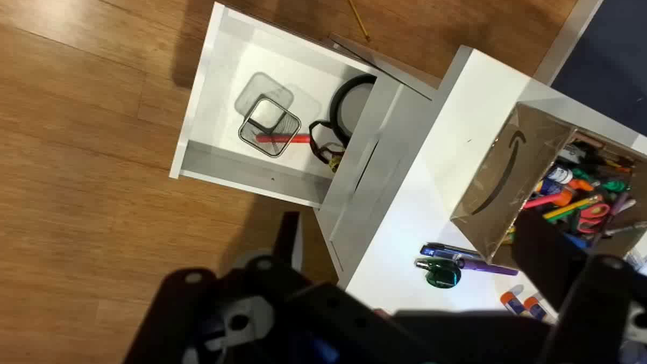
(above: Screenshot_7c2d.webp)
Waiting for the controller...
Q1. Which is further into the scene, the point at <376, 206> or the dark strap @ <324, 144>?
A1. The dark strap @ <324, 144>.

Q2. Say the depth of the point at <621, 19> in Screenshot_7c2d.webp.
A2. Approximately 1184 millimetres.

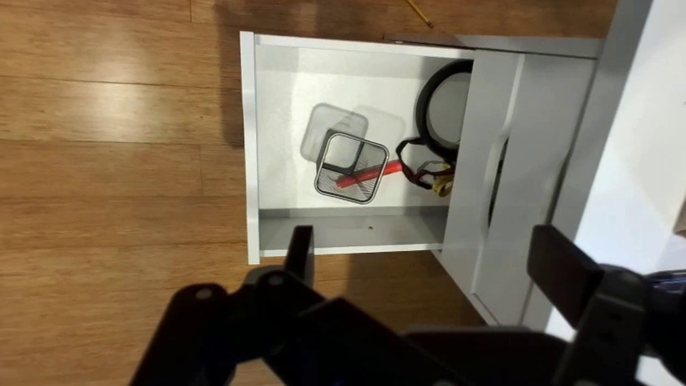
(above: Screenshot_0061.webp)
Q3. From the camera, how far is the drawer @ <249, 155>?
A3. Approximately 562 millimetres.

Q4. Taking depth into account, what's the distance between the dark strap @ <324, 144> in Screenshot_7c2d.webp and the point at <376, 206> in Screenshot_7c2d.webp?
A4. Approximately 329 millimetres.

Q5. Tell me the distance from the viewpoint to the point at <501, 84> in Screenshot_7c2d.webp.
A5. Approximately 510 millimetres.

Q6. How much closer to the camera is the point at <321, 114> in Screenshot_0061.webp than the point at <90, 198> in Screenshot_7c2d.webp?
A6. 562 millimetres.

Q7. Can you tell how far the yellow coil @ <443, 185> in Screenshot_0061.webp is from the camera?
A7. Approximately 733 millimetres.

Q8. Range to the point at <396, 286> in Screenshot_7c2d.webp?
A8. Approximately 643 millimetres.

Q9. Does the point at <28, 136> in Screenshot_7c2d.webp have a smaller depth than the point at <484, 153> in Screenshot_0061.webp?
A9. No.

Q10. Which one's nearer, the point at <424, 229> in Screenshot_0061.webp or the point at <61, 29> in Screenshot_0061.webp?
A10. The point at <424, 229> in Screenshot_0061.webp.

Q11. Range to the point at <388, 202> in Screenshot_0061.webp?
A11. Approximately 759 millimetres.

